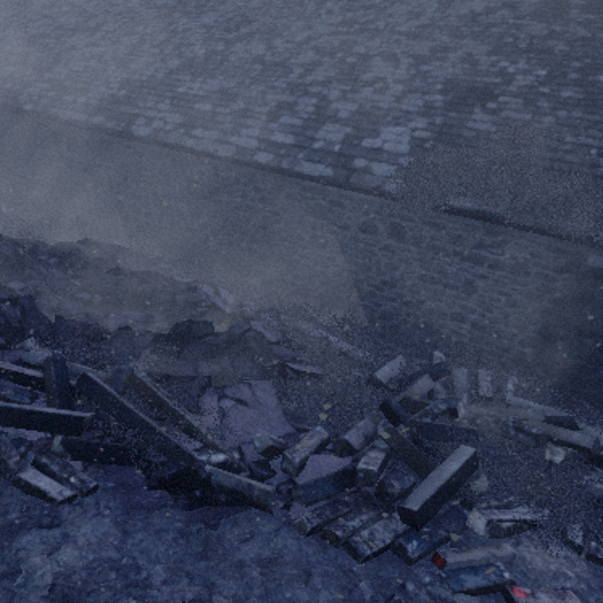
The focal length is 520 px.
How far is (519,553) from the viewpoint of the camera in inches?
225

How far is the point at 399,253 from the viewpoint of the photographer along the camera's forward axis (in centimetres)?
1035

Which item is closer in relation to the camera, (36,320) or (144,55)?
(36,320)

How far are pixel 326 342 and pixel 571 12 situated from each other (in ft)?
29.3

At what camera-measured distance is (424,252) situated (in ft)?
33.2

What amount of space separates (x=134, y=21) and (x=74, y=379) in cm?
1393

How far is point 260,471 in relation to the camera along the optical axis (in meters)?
5.86

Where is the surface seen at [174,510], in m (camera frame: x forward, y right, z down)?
(5.26, -1.34, 2.18)

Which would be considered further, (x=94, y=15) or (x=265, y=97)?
(x=94, y=15)

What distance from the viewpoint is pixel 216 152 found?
11604 mm

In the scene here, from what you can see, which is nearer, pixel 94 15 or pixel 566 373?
pixel 566 373

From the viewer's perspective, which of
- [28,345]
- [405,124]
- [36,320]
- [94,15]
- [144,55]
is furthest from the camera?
[94,15]

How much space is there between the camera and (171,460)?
5.75 metres

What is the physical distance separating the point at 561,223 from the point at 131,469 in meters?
7.56

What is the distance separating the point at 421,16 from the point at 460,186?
18.9 feet

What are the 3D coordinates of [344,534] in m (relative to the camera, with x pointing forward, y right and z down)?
(5.28, 0.40, 2.34)

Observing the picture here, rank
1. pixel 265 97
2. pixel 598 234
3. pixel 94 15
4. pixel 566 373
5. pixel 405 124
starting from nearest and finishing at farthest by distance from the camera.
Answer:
pixel 598 234
pixel 566 373
pixel 405 124
pixel 265 97
pixel 94 15

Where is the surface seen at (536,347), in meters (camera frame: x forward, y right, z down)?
(9.58, 4.01, 0.80)

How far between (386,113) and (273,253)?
3.79 m

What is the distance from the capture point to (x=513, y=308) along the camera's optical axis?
9.61m

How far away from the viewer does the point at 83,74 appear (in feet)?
48.7

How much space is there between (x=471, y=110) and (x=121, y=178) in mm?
8664

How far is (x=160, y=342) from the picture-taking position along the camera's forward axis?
779cm
